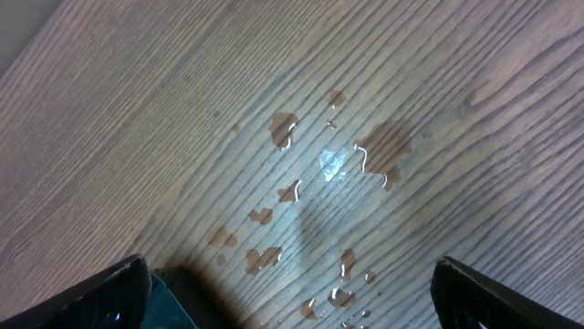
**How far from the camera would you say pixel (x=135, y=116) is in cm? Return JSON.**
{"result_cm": 28.3}

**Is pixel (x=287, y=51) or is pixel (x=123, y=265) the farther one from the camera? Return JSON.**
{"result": "pixel (x=287, y=51)"}

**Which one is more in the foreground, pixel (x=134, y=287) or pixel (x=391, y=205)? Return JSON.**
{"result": "pixel (x=134, y=287)"}

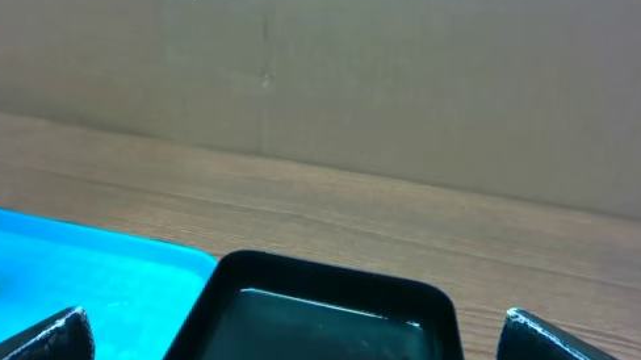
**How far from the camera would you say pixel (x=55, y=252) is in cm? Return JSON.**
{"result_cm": 38.5}

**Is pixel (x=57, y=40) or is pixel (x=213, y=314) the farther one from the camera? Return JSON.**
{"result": "pixel (x=57, y=40)"}

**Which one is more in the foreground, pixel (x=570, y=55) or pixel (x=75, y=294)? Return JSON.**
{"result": "pixel (x=75, y=294)"}

